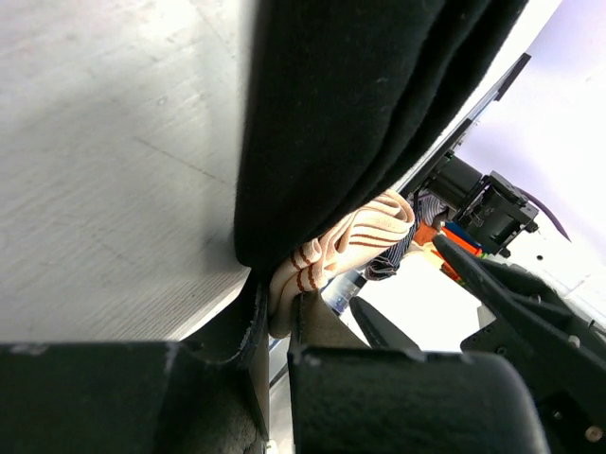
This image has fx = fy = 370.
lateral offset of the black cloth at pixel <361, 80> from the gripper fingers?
17 mm right

